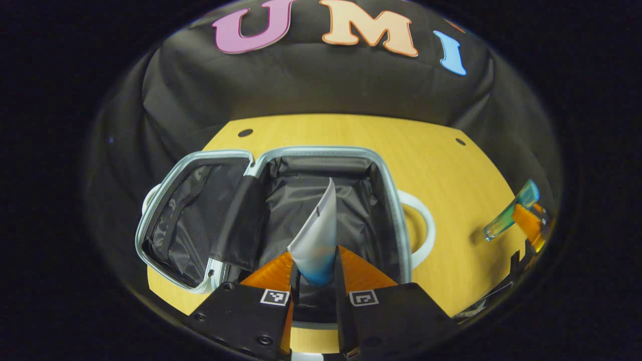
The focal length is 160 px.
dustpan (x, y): not visible
